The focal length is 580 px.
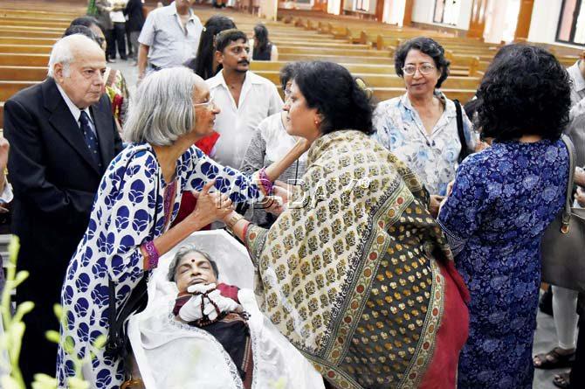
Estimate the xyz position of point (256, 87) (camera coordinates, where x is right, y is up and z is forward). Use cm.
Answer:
(-20, 60, 326)

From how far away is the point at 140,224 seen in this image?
5.45 ft

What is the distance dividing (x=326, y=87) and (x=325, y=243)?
511 millimetres

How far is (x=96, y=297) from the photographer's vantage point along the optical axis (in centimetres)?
179

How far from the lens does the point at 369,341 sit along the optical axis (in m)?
1.64

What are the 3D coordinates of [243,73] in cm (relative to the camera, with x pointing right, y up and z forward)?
(-28, 67, 322)

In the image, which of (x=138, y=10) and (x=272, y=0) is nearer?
(x=138, y=10)

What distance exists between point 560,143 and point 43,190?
1.80m

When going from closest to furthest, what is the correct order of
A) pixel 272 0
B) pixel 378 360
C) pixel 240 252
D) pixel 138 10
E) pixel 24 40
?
pixel 378 360 → pixel 240 252 → pixel 24 40 → pixel 138 10 → pixel 272 0

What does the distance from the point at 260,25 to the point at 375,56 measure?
2469 millimetres

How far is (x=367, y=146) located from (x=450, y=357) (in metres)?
0.67

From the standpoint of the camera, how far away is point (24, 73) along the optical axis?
4461 mm

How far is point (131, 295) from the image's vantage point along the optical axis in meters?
1.83

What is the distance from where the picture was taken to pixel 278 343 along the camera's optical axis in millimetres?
1853

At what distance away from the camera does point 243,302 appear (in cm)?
211

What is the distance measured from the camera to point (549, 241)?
211cm

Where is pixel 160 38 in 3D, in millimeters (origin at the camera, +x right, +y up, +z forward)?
(-1144, 1351, 4988)

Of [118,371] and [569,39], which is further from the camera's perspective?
[569,39]

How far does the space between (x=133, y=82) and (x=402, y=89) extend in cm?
537

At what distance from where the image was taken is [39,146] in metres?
2.12

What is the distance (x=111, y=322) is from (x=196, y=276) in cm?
48

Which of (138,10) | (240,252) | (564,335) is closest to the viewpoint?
(240,252)

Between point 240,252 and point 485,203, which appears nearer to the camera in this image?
point 485,203
